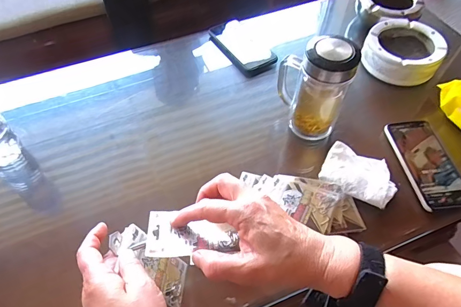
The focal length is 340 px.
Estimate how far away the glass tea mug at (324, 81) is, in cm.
53.7
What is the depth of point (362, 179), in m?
0.506
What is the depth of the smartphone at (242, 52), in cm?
71.7
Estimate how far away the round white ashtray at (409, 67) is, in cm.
66.5
